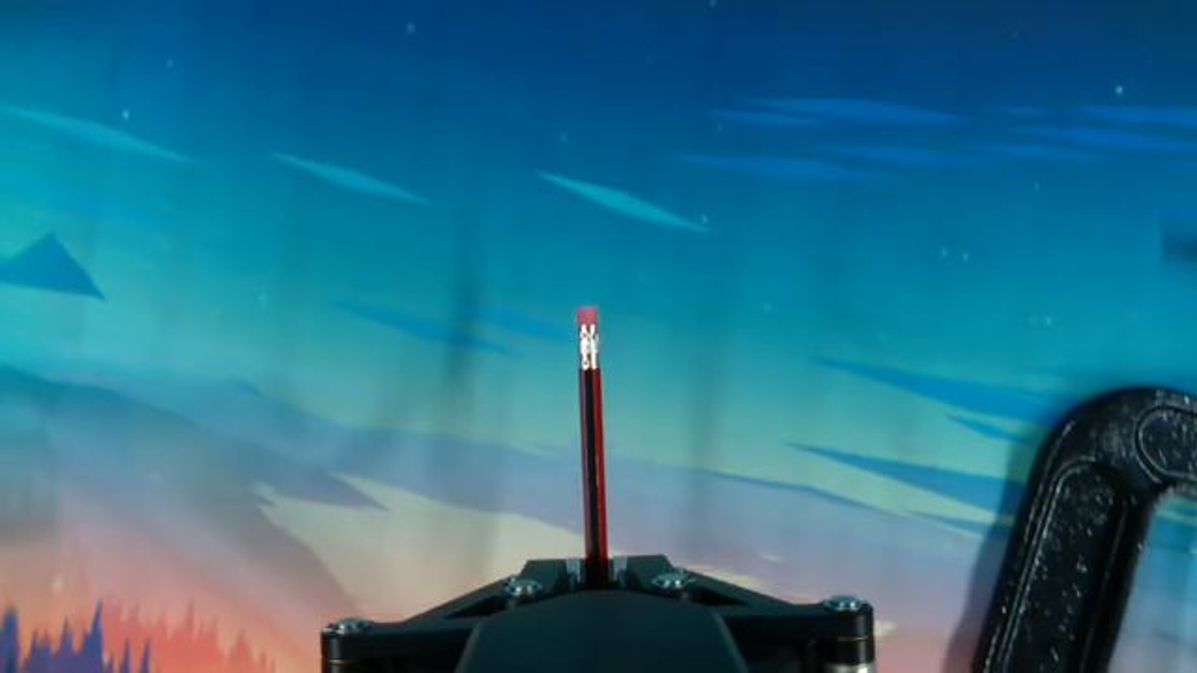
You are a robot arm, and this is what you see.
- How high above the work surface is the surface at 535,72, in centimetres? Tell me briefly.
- Its height is 0.0 centimeters.
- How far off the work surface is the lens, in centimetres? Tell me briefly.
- It's 31.9 centimeters up.
